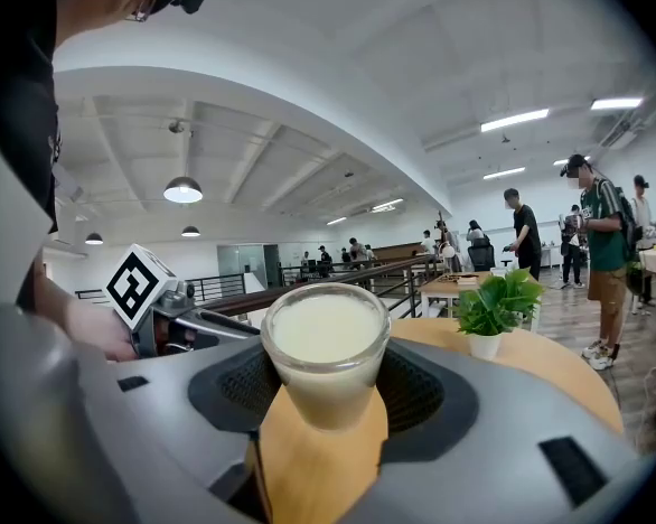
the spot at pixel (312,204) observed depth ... 6.1 meters
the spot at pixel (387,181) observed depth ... 4.8 meters
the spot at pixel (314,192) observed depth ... 5.3 meters
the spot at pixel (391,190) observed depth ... 5.4 meters
